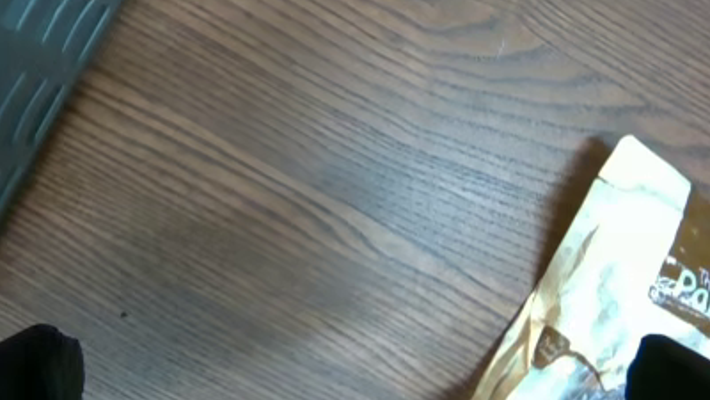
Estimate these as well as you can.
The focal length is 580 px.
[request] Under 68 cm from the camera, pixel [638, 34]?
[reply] Yes.
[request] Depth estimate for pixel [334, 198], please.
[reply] Pixel [334, 198] sits about 28.7 cm away.
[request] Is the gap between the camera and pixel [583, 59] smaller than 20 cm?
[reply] No.
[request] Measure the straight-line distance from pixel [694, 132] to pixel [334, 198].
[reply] roughly 19.5 cm
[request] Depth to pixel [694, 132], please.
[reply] 30.4 cm.
